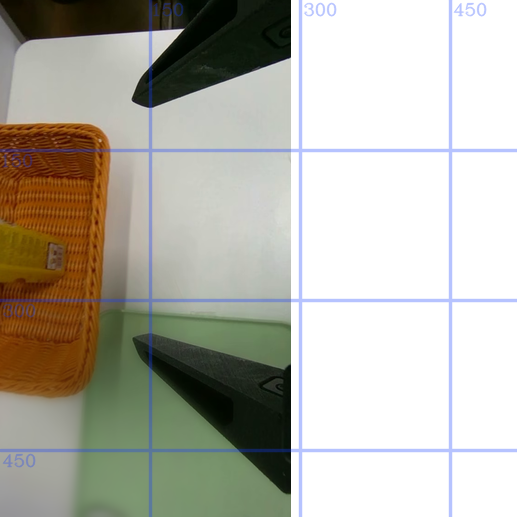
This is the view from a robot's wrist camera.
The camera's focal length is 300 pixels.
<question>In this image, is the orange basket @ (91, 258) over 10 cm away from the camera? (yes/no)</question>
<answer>Yes.</answer>
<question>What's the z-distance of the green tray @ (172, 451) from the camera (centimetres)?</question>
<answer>36.7</answer>
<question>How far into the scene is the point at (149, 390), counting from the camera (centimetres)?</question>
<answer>37.9</answer>
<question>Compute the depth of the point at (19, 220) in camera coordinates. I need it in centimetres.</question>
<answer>43.0</answer>
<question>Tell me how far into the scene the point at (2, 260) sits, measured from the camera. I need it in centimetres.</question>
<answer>27.6</answer>
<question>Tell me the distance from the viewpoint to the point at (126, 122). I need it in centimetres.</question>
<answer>42.0</answer>
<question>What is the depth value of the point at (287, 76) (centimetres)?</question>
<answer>37.8</answer>
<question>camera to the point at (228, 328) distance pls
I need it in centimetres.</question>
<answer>36.7</answer>
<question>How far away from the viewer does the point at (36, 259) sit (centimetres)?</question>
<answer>33.2</answer>
